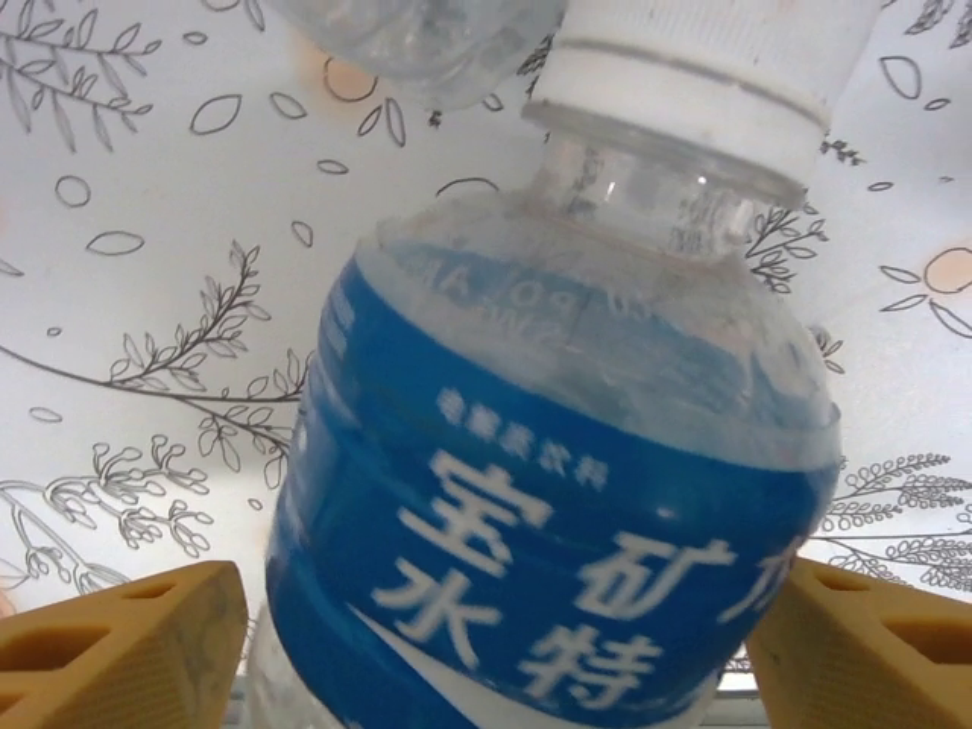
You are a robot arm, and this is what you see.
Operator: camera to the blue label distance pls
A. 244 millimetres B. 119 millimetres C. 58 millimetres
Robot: C.
